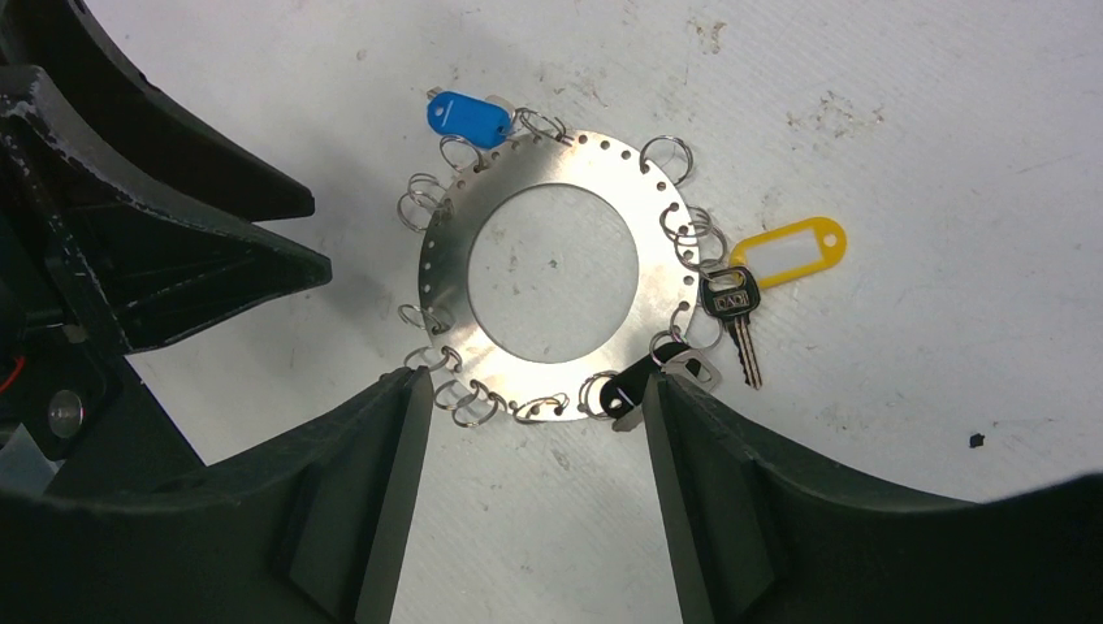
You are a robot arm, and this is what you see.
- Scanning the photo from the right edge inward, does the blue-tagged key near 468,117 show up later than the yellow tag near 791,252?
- yes
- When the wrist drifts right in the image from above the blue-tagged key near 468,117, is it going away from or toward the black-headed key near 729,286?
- toward
